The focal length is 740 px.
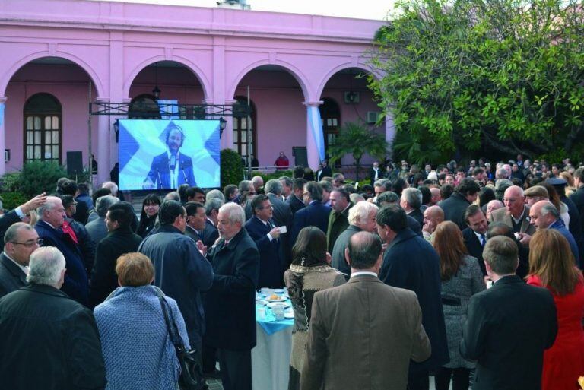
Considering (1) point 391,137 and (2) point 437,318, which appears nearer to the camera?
(2) point 437,318

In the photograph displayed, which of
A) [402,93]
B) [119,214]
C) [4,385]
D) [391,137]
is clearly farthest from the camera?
[391,137]

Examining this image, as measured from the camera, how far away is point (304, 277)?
201 inches

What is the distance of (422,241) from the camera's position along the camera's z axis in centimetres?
518

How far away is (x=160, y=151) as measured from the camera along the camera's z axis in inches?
872

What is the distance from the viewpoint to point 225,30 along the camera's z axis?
965 inches

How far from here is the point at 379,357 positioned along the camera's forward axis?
396 cm

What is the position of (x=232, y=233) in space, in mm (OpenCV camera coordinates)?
(-479, 305, 5934)

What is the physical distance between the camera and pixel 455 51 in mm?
22094

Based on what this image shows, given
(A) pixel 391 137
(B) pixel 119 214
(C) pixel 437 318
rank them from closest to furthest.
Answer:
(C) pixel 437 318 → (B) pixel 119 214 → (A) pixel 391 137

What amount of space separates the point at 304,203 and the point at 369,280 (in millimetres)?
6016

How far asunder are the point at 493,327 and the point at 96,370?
2281mm

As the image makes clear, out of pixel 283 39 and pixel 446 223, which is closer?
pixel 446 223

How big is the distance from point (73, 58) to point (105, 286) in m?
18.2

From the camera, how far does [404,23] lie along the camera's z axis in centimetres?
2398

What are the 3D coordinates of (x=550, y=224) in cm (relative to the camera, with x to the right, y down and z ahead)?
(236, 27, 675)

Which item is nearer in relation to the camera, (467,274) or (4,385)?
(4,385)

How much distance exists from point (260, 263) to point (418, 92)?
16.6m

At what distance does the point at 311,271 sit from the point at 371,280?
112cm

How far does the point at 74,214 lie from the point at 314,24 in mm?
18742

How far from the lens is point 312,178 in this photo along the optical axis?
13398mm

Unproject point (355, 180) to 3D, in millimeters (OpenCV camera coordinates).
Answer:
(2371, -540, 27609)

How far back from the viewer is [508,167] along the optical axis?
12.2 meters
